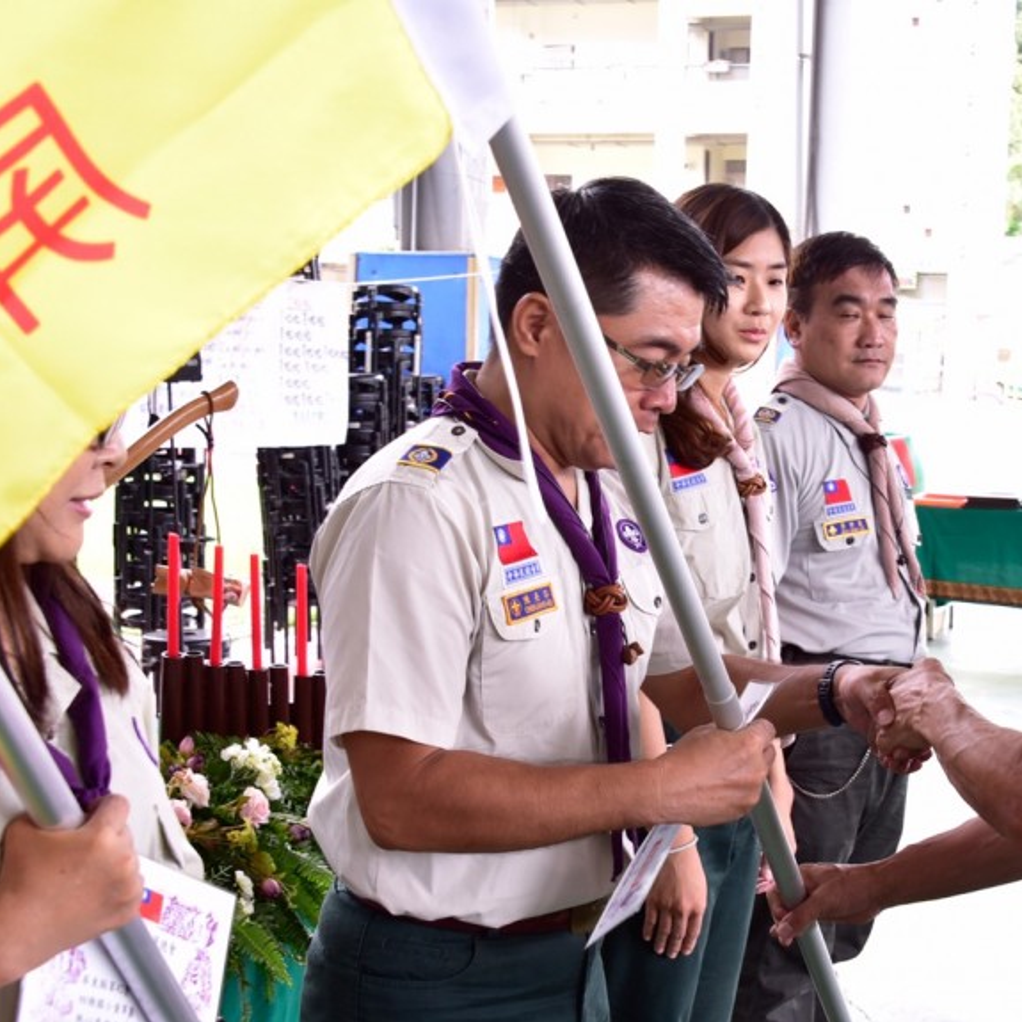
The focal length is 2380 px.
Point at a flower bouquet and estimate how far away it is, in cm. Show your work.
Location: (255, 841)
Edge pixels: (230, 740), (287, 983)
Span in pixels = √((287 - 230)² + (983 - 740)²) = 250 px
Physical span ≈ 41.0 cm
Distance = focal length · physical span / span in pixels = 2380 · 41.0 / 250 = 390.3 cm
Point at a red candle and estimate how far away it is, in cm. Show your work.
Location: (217, 608)
Edge pixels: (214, 665), (219, 542)
Span in pixels = √((219 - 214)² + (665 - 542)²) = 123 px
Physical span ≈ 21.5 cm
Distance = focal length · physical span / span in pixels = 2380 · 21.5 / 123 = 416.0 cm
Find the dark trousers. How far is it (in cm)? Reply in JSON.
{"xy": [777, 976], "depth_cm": 396.8}
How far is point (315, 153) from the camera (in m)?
2.06
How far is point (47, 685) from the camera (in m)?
2.51
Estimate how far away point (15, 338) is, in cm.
199.3
